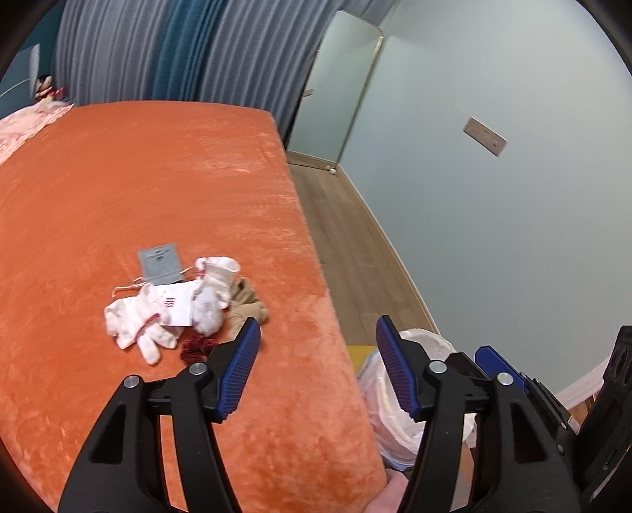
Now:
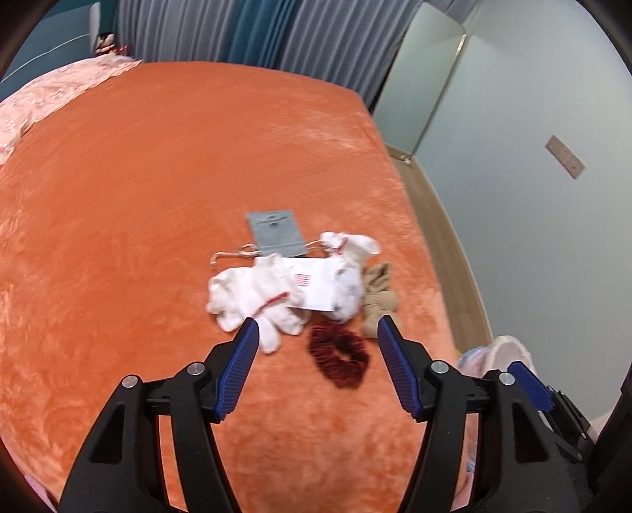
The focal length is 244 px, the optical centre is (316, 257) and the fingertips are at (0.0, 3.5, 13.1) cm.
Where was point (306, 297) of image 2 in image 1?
[171, 316]
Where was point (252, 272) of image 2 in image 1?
[136, 300]
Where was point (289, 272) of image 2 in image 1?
[161, 297]
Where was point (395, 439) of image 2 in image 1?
[274, 438]
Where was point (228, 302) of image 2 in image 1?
[119, 325]
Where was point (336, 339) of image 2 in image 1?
[201, 349]
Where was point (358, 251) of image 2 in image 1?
[220, 271]
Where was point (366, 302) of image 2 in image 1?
[230, 315]
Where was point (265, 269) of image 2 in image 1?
[142, 297]
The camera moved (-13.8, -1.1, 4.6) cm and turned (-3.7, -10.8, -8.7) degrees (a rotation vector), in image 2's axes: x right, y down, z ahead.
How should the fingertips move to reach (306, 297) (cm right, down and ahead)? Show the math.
In image 1: (171, 316)
Lens distortion: too large to triangulate
Estimated depth: about 27.7 cm
Right of the camera: about -1.1 cm
Down from the camera: about 4.7 cm
Offset = (right, down, depth) - fingertips = (-1.1, 4.7, 27.7) - (0.0, 3.5, 13.1) = (-1.1, 1.2, 14.6) cm
Is that point where the fingertips would close? no
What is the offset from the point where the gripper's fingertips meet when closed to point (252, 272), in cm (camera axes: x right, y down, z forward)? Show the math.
In image 1: (136, 300)
Lens distortion: too large to triangulate
Estimated depth: about 28.1 cm
Right of the camera = (x - centre x) * depth / focal length = (252 - 316) * 28.1 / 244 = -7.4 cm
Down from the camera = (y - centre y) * depth / focal length = (272 - 257) * 28.1 / 244 = 1.7 cm
Offset = (right, down, depth) - fingertips = (-7.4, 1.7, 28.1) - (0.0, 3.5, 13.1) = (-7.4, -1.8, 15.0) cm
Is that point where the fingertips would close? no
